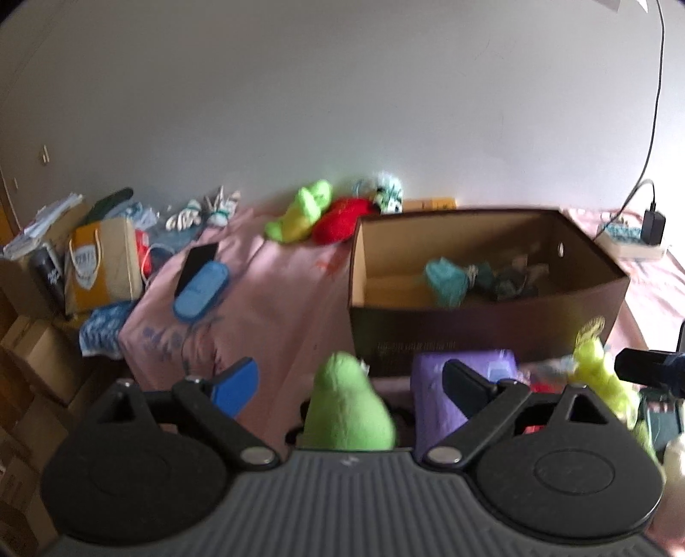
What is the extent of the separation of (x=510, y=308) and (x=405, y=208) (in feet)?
1.590

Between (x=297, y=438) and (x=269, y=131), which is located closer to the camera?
(x=297, y=438)

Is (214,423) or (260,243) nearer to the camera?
(214,423)

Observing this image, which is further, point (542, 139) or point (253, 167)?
point (253, 167)

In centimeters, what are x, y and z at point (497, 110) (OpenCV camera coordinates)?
(31.9, -38.7, 57.7)

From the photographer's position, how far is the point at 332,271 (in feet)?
1.919

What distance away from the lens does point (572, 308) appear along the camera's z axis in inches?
10.50

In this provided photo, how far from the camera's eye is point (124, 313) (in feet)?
1.857

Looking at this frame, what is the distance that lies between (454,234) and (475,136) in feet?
1.077

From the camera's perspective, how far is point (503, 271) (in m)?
0.415

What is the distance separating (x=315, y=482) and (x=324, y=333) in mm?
379

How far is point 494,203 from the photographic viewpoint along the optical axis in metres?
0.707

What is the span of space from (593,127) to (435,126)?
403 millimetres

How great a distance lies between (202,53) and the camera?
0.593 m

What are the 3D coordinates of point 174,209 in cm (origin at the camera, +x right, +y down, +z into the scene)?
(-55.5, -23.5, 85.7)

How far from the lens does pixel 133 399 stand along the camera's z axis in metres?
0.072

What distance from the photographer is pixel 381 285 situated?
0.497 m
